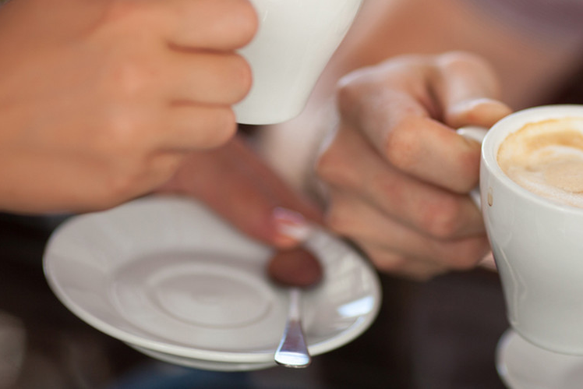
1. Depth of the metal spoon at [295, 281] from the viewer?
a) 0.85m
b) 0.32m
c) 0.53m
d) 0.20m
c)
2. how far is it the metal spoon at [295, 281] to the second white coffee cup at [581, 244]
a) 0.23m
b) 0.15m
b)
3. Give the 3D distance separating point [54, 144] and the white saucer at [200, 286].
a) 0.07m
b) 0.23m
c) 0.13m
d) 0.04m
c)
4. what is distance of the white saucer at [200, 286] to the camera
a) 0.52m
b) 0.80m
a)
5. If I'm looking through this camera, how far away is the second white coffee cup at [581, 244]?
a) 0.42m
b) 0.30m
a)
